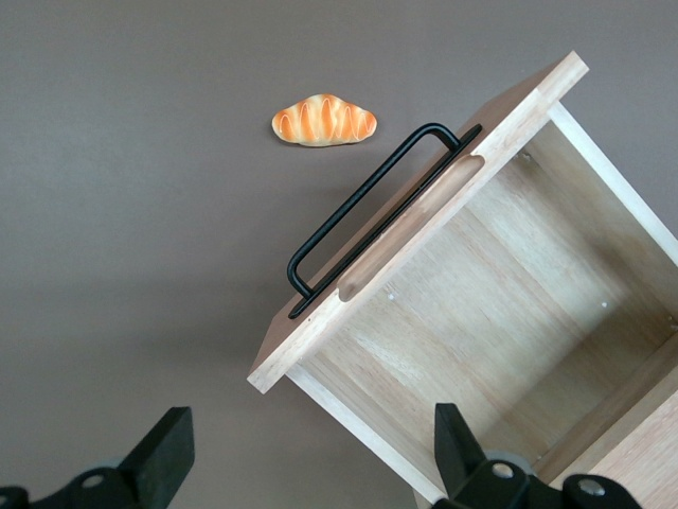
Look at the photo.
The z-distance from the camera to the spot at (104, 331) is 21.8 inches.
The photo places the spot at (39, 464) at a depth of 22.9 inches.
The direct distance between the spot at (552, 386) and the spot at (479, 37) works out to 16.6 inches.
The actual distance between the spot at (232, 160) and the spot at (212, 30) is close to 6.1 inches.
